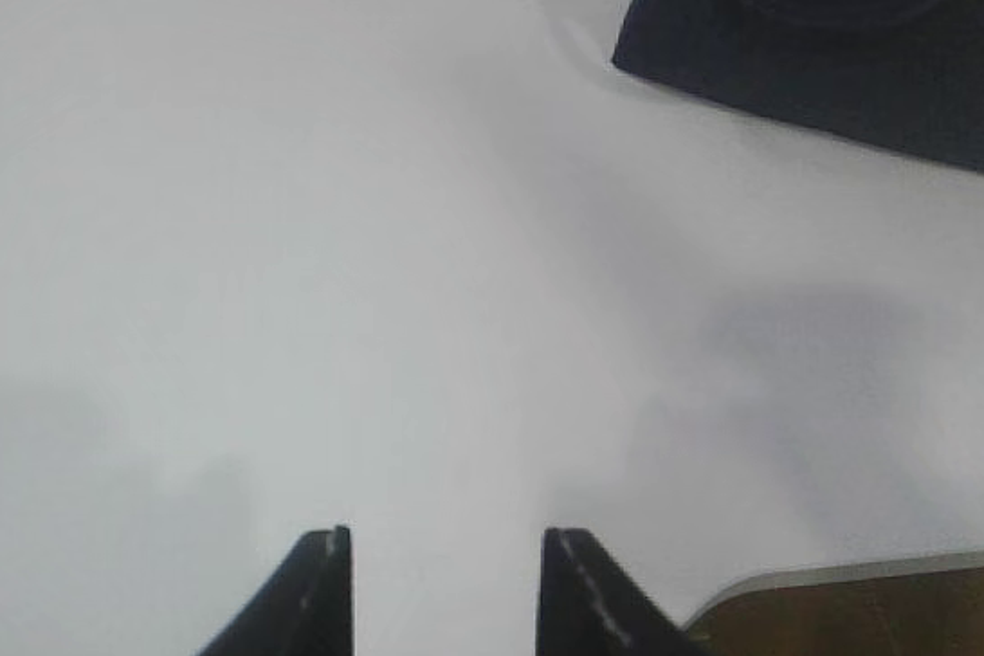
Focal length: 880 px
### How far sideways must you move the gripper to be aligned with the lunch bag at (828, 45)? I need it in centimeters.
18.4 right

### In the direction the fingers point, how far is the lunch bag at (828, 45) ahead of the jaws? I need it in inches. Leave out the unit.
13.8

